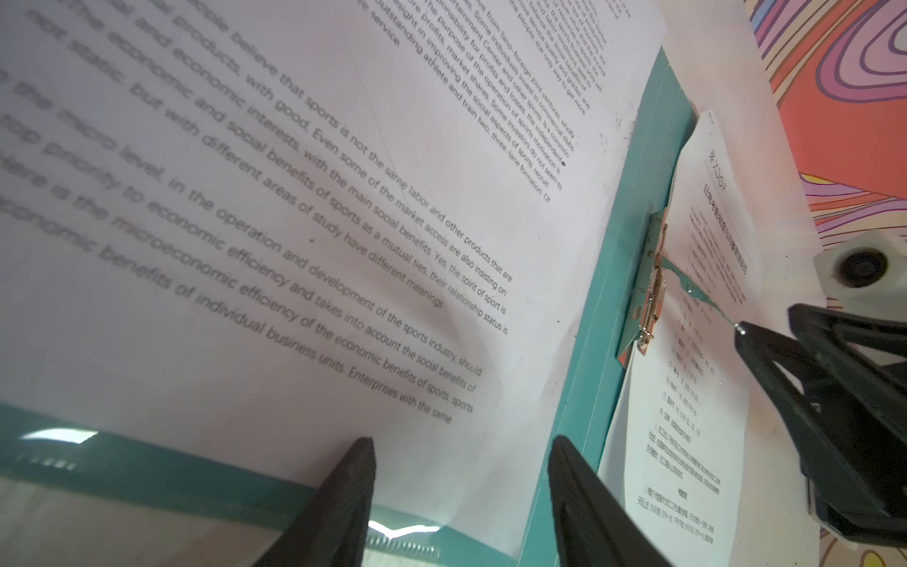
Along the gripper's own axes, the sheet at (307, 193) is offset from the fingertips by 4.1 cm left, 6.8 cm up and 2.9 cm forward.
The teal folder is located 7.7 cm from the end effector's fingertips.
